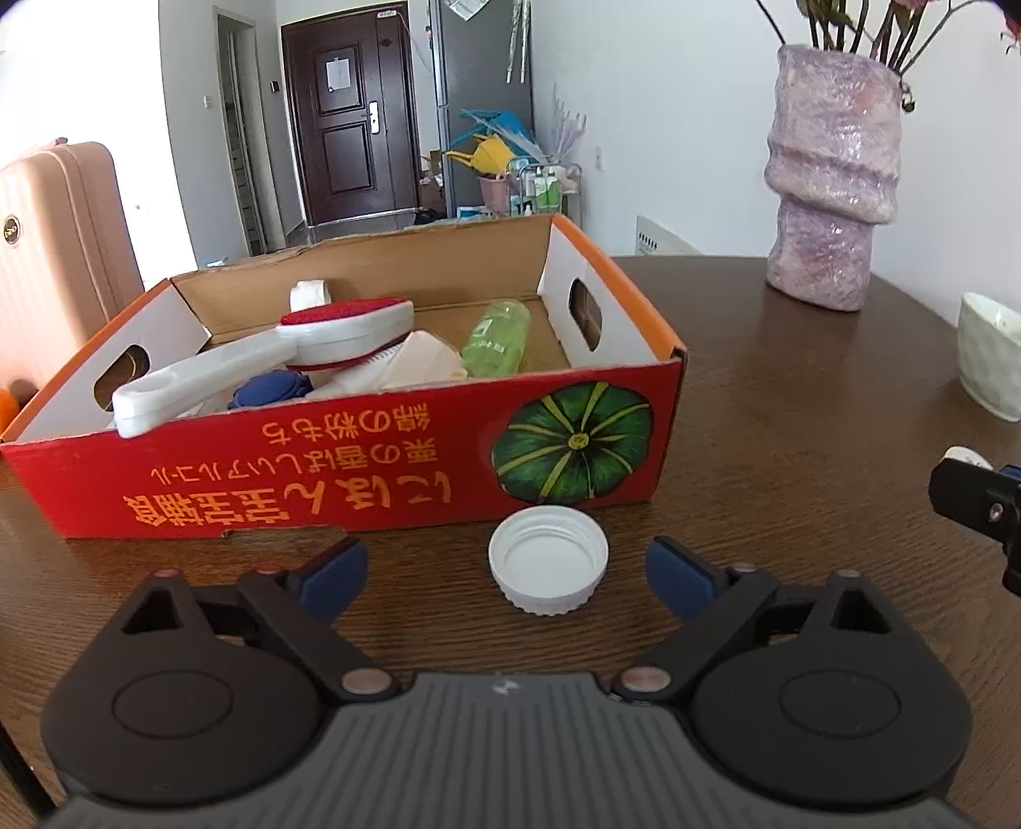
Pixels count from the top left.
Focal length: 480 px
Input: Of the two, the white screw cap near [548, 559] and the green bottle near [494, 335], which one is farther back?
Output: the green bottle
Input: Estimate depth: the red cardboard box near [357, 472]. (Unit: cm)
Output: ~16.4 centimeters
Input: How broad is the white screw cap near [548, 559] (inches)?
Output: ~1.6 inches
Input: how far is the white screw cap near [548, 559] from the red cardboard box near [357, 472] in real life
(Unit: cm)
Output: ~7.3 centimeters
